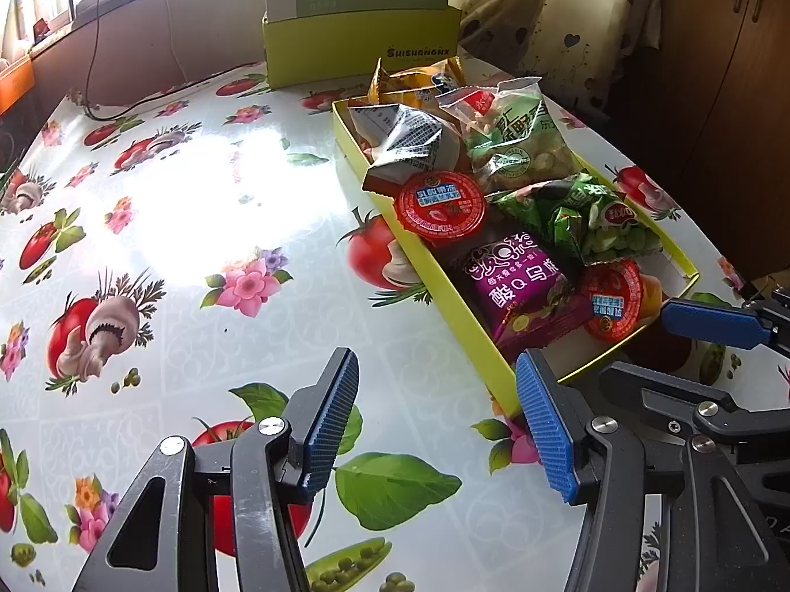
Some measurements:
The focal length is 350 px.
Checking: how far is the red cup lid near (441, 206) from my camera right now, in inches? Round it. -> 7 in.
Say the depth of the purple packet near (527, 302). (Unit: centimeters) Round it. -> 16 cm.
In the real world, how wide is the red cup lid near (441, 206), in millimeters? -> 47 mm.
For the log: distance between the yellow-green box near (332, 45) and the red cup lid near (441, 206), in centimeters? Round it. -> 36 cm.
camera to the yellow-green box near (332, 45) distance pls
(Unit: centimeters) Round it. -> 38 cm.
